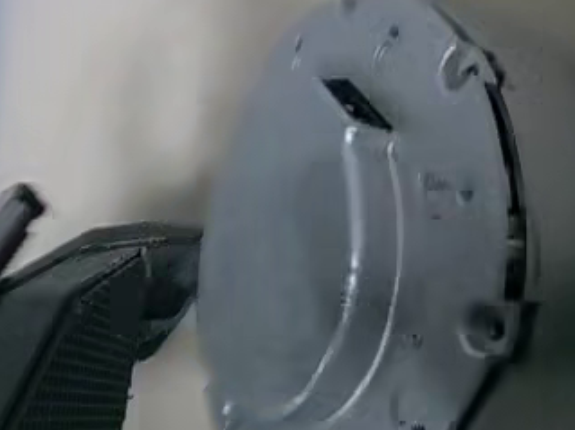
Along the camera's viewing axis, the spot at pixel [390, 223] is 10 centimeters out.
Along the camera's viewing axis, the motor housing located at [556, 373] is 9 centimeters out.
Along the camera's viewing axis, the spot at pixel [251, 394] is 13 centimeters out.
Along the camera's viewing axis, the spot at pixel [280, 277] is 12 centimeters out.
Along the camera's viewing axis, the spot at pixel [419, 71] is 10 centimeters out.
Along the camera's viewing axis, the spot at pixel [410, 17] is 10 centimeters out.
